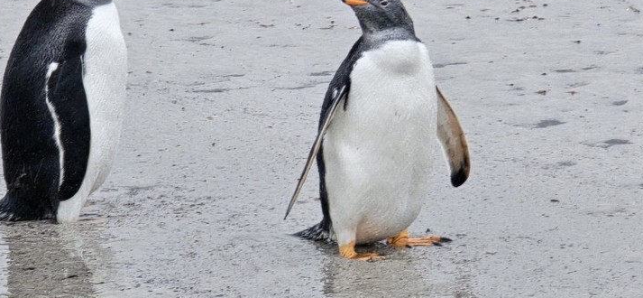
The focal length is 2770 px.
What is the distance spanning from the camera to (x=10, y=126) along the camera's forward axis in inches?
369

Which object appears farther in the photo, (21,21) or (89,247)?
(21,21)

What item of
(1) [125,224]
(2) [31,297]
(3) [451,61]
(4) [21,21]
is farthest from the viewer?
(4) [21,21]

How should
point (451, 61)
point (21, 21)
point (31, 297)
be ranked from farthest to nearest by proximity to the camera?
1. point (21, 21)
2. point (451, 61)
3. point (31, 297)

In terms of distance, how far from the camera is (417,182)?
8.64 meters

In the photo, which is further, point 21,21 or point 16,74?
point 21,21

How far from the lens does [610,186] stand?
9664 millimetres

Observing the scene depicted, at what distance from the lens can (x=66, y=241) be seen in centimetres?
890

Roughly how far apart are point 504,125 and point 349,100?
2.98 metres

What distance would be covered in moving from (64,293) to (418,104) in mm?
1307

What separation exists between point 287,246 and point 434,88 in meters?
0.70

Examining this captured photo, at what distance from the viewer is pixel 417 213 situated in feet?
28.6

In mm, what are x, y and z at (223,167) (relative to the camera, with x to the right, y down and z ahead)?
(-373, 70, 10528)

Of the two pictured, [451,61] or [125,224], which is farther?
[451,61]

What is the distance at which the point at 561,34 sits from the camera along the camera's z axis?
14088 mm

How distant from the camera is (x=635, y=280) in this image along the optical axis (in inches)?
308

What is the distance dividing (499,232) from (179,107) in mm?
3631

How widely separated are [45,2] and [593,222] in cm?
211

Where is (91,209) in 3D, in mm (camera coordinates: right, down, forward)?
(-798, 211, 9618)

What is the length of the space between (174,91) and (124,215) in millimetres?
3370

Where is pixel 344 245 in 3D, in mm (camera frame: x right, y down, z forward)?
(73, 298, 8603)

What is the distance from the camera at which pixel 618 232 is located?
8712 millimetres

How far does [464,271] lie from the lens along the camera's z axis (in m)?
8.14
